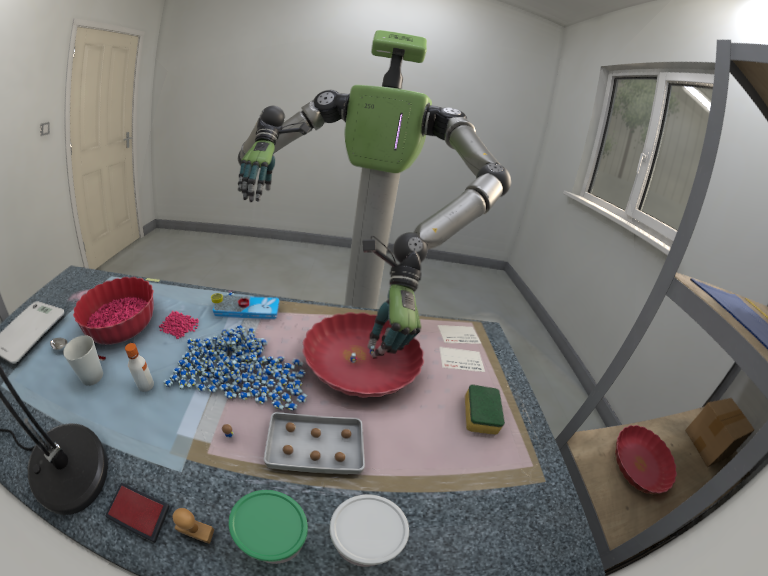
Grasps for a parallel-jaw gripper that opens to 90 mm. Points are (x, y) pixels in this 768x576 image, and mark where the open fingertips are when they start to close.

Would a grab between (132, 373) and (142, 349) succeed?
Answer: Yes

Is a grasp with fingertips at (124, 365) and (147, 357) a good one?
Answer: Yes

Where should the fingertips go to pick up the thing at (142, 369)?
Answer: [[124, 366], [147, 356]]

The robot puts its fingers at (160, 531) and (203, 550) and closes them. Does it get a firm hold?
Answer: No

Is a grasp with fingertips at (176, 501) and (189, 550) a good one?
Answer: Yes

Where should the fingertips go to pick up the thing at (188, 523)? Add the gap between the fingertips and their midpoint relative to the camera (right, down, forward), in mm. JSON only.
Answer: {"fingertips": [[177, 536], [201, 512]], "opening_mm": 48, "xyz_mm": [-240, 291, 266]}

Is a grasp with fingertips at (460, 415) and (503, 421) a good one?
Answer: Yes

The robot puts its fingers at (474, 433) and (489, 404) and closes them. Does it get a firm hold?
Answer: No

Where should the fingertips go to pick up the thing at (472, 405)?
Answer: [[460, 419], [504, 429]]

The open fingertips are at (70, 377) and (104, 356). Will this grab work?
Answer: Yes

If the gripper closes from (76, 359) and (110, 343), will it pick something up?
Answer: No

